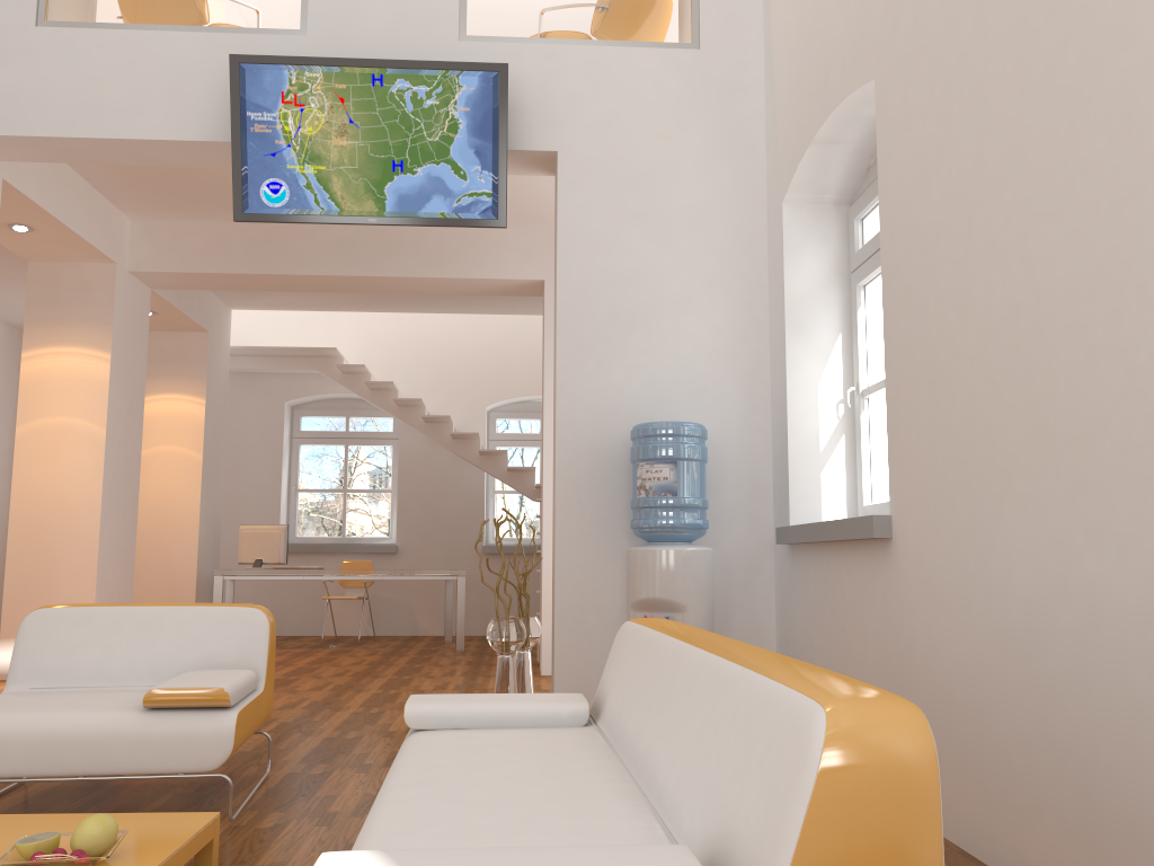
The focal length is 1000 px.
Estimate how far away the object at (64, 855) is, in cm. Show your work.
Opposite edges: (33, 854), (91, 857)
True size ≈ 12.9 cm
Apparent size = sqrt((91 - 33)^2 + (857 - 854)^2) = 58 px
Depth = focal length * true size / apparent size = 1000 * 12.9 / 58 = 222.4 cm
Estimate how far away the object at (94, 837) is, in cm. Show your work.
Opposite edges: (70, 840), (117, 840)
True size ≈ 10.8 cm
Apparent size = 117 - 70 = 47 px
Depth = focal length * true size / apparent size = 1000 * 10.8 / 47 = 229.8 cm
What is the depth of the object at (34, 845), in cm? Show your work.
Opposite edges: (16, 850), (60, 837)
True size ≈ 10.4 cm
Apparent size = sqrt((60 - 16)^2 + (850 - 837)^2) = 46 px
Depth = focal length * true size / apparent size = 1000 * 10.4 / 46 = 226.1 cm
